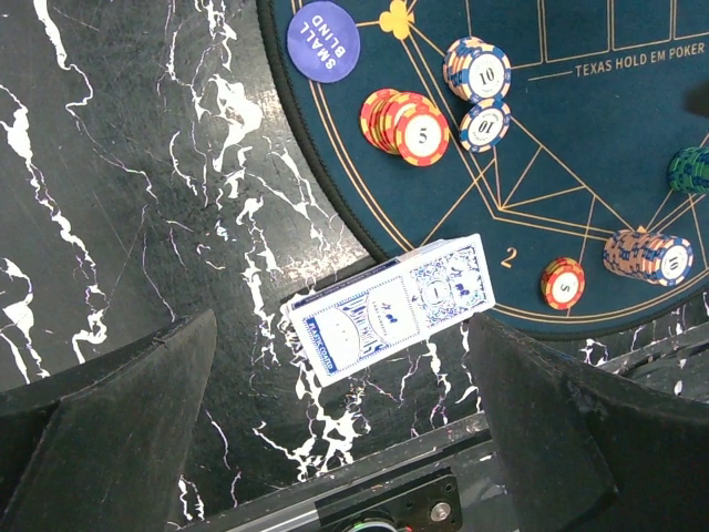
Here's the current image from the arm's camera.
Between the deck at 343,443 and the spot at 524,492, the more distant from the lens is the deck at 343,443.
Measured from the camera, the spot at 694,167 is 37 cm away.
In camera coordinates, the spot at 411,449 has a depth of 38 cm.
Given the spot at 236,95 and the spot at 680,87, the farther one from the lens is the spot at 680,87.
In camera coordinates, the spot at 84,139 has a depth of 26 cm.
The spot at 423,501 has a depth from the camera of 40 cm.
